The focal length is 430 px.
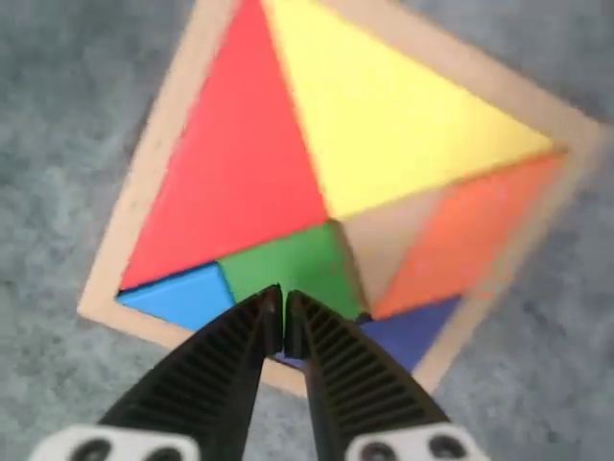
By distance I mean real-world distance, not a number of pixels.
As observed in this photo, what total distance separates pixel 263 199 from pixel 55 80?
6.9cm

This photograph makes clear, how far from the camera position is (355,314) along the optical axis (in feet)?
0.475

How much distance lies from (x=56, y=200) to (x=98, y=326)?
0.045m

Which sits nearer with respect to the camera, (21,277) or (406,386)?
(406,386)

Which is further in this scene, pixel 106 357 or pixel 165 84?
pixel 106 357

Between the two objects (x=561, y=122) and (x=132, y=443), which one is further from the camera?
(x=561, y=122)

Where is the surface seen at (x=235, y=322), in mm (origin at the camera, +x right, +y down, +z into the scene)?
(-17, 24, 109)

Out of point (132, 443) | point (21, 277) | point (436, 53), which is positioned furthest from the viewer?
point (21, 277)

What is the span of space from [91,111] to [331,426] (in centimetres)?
10.9

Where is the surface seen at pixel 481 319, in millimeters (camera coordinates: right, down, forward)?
(62, 32, 150)

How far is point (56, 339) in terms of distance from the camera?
0.492 feet

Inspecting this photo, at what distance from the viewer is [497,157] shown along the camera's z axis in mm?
130

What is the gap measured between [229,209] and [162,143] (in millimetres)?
27

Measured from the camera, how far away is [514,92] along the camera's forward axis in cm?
12.7

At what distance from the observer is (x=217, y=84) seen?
12.1cm

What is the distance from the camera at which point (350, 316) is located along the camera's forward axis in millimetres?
145

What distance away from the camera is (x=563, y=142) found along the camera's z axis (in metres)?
0.133

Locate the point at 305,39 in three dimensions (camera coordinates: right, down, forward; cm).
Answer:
(0.1, -5.0, 11.9)

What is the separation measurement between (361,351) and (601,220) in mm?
100

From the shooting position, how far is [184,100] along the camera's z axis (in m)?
0.123

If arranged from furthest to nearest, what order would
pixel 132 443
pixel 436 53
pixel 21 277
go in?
pixel 21 277 → pixel 436 53 → pixel 132 443

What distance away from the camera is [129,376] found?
0.156 m

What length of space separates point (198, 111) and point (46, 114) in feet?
0.151
